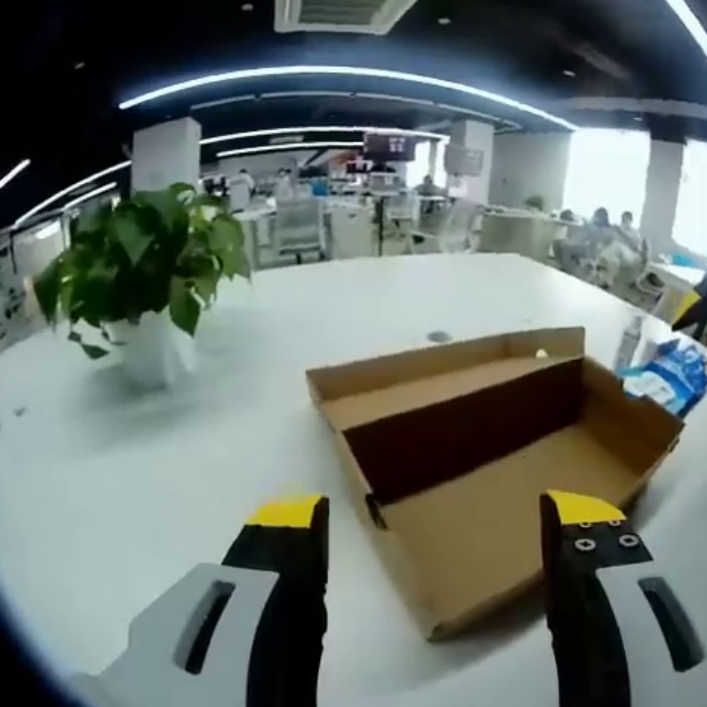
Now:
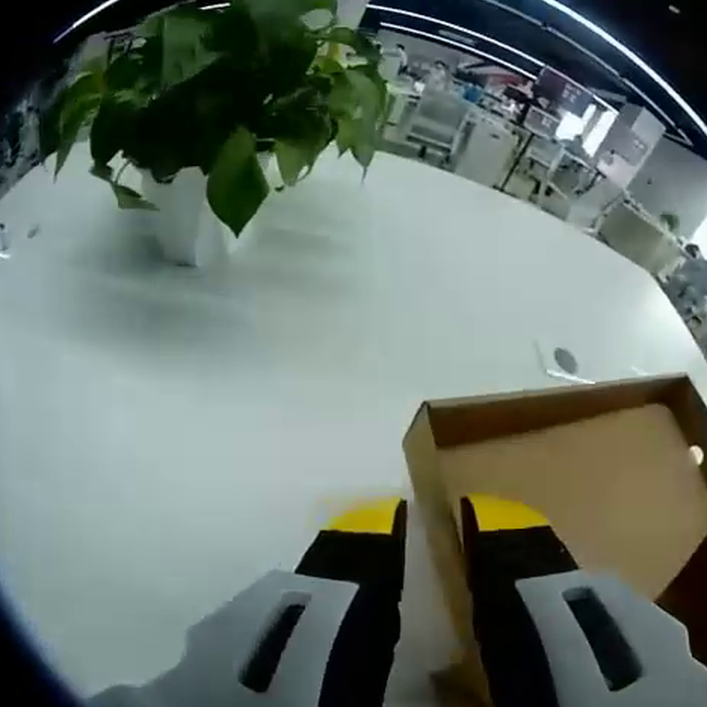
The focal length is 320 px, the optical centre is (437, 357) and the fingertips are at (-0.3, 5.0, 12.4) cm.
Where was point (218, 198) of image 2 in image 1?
[179, 318]
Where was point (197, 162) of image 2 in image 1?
[150, 306]
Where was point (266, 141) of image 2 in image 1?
[189, 280]
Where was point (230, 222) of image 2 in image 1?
[189, 332]
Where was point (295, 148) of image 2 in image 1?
[205, 280]
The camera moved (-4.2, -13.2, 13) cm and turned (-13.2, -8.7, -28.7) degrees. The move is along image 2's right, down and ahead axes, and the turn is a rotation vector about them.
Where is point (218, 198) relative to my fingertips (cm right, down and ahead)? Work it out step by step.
In image 1: (179, 318)
Lens distortion: too large to triangulate
Estimated depth ≈ 15.0 cm
Right of the camera ≈ -14.0 cm
Down from the camera ≈ -10.1 cm
From the fingertips = (right, down, depth) − fingertips = (-14.0, -10.1, 15.0) − (-0.3, 5.0, 12.4) = (-13.7, -15.1, 2.6) cm
Between the fingers? no
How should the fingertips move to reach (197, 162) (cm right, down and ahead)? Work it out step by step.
In image 1: (150, 306)
Lens distortion: too large to triangulate
Estimated depth ≈ 13.4 cm
Right of the camera ≈ -15.7 cm
Down from the camera ≈ -12.7 cm
From the fingertips = (right, down, depth) − fingertips = (-15.7, -12.7, 13.4) − (-0.3, 5.0, 12.4) = (-15.4, -17.7, 1.0) cm
Between the fingers? no
